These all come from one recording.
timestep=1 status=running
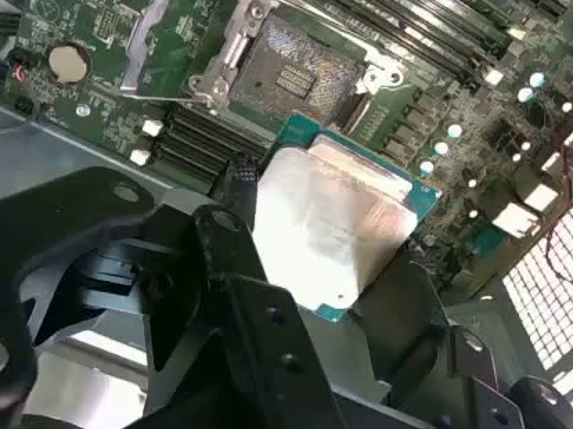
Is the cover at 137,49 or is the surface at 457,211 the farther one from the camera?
the surface at 457,211
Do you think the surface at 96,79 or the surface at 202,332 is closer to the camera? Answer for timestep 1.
the surface at 202,332
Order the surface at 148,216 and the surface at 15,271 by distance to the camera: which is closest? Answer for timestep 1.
the surface at 15,271
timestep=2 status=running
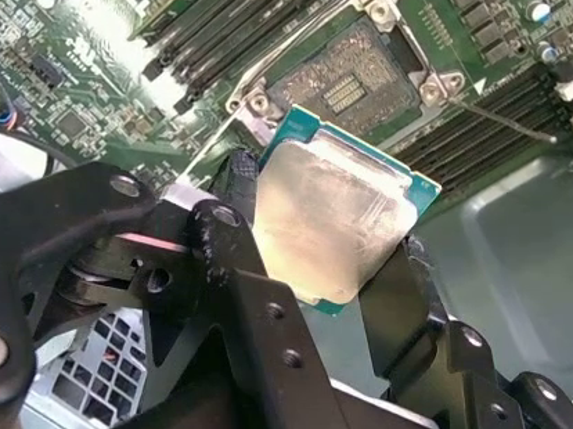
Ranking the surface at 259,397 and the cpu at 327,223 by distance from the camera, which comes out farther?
the cpu at 327,223
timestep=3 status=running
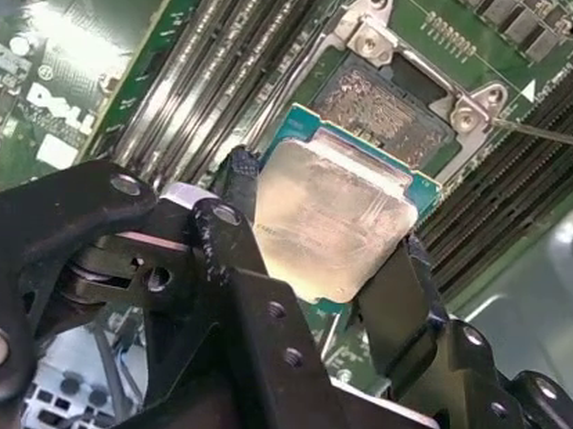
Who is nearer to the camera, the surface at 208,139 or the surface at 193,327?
the surface at 193,327
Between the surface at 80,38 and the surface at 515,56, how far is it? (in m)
0.153 meters
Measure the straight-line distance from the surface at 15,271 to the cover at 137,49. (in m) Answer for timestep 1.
0.197 meters
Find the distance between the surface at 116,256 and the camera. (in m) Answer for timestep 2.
0.100 meters
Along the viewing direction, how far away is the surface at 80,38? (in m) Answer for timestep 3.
0.195 meters
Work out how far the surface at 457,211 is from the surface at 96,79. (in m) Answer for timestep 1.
0.230 meters
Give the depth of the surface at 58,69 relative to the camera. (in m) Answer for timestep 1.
0.304 meters
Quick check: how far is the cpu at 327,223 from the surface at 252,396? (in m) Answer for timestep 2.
0.078 meters
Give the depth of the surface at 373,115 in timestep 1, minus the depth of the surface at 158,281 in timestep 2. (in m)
0.211 meters
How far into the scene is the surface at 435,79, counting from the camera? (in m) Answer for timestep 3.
0.195 meters
